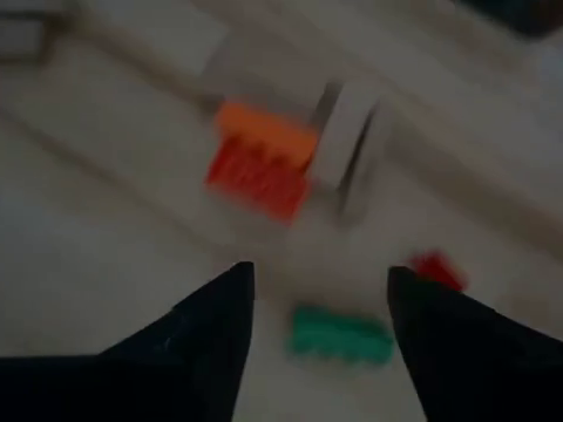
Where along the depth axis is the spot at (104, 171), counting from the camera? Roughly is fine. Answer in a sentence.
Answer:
It's 0.27 metres away.
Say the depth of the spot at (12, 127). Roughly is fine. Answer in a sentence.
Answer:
It's roughly 0.28 metres from the lens.
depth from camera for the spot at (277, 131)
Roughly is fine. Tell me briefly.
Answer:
Roughly 0.24 metres.
